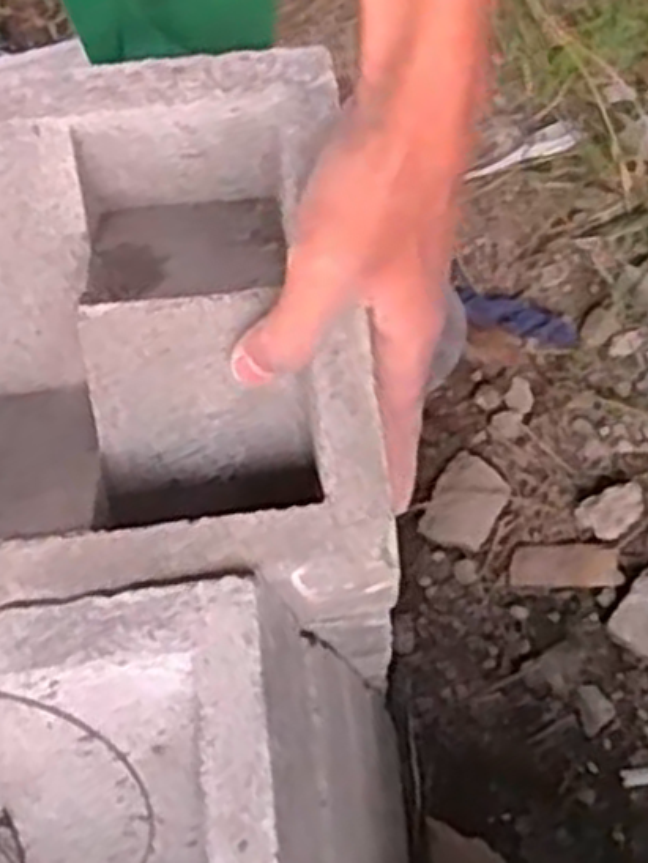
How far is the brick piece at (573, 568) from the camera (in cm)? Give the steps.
Edges: (508, 575), (624, 575)
Physical size: about 8.5 cm
Size in the image = 624 - 508 = 116 px
Focal length: about 1160 px
Distance = focal length * physical size / size in the image = 1160 * 8.5 / 116 = 85.0 cm
